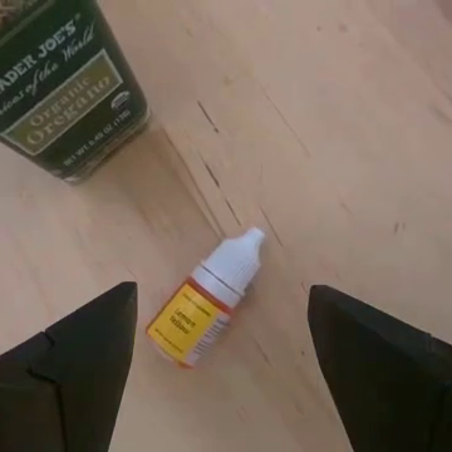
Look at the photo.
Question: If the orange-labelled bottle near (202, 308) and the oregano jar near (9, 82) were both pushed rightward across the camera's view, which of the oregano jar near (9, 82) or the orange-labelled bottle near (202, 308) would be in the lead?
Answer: the orange-labelled bottle

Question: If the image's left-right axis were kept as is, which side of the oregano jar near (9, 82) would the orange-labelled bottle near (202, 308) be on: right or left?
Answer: right

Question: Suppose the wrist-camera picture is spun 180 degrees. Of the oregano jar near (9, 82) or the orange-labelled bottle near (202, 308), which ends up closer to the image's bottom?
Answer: the oregano jar

